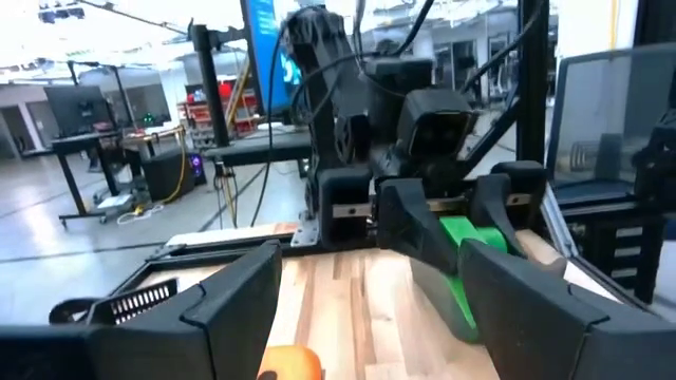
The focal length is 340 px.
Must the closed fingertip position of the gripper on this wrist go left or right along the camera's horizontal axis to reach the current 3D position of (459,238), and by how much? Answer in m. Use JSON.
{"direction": "right", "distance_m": 0.063}

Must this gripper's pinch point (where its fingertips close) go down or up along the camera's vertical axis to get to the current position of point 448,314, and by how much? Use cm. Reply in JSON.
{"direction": "down", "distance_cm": 12.5}

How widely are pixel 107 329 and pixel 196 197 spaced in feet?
15.51

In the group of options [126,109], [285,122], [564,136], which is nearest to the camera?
[285,122]

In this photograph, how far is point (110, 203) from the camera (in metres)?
4.11

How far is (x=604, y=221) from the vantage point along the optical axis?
0.60 m

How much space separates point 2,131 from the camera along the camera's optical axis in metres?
5.14

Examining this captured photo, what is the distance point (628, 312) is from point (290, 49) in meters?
0.55

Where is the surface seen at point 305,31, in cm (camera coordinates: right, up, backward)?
(-5.0, 23.0, -48.3)

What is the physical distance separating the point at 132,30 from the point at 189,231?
332.1cm

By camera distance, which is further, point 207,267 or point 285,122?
point 285,122

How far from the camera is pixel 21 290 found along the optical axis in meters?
2.58

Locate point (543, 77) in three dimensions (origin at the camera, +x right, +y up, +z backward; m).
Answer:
(0.322, 0.184, -0.540)

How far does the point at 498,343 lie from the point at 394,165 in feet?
0.70

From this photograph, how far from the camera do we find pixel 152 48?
4848 mm

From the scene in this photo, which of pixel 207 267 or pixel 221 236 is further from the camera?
pixel 221 236

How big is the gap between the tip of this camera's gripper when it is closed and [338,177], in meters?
0.14

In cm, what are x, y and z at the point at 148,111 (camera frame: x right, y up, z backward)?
(-287.8, 122.1, -506.9)

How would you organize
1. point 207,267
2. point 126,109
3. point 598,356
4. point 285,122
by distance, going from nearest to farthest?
1. point 598,356
2. point 207,267
3. point 285,122
4. point 126,109

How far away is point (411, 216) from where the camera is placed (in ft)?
0.76

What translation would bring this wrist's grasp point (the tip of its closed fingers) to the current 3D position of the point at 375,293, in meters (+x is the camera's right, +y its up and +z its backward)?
(0.040, -0.128, -0.390)

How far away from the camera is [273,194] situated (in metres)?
3.93

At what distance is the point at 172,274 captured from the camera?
635 millimetres

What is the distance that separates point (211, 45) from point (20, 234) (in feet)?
14.10

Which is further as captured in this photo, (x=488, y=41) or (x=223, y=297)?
(x=488, y=41)

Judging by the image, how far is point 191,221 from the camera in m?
3.60

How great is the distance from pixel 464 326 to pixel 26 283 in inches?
139.56
